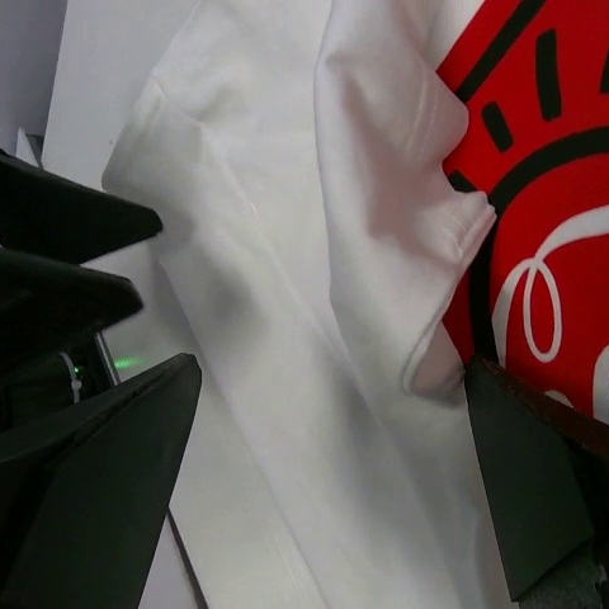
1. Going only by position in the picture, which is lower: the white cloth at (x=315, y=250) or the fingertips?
the fingertips
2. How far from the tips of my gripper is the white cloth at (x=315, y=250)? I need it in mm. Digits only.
75
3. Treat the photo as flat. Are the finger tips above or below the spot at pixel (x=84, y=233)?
below
